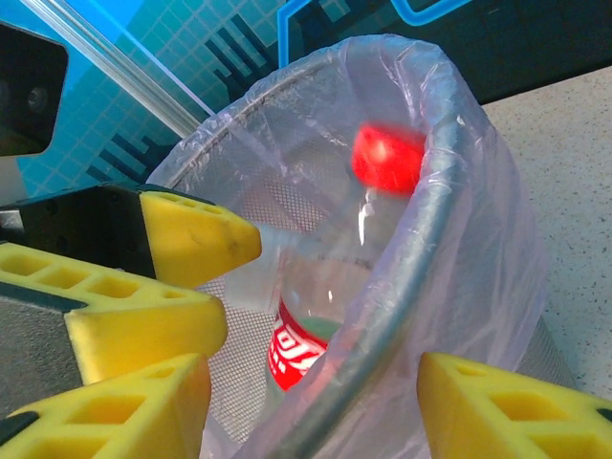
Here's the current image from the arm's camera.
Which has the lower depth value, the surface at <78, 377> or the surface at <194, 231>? The surface at <78, 377>
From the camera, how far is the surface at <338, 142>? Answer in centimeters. 25.3 centimetres
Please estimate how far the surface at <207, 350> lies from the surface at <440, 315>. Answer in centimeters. 6.2 centimetres
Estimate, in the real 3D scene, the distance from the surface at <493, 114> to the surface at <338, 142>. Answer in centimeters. 35.9 centimetres
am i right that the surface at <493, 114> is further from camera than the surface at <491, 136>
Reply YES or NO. YES
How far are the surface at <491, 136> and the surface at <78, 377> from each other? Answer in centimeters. 12.7 centimetres
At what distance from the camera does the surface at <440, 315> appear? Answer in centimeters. 9.4 centimetres
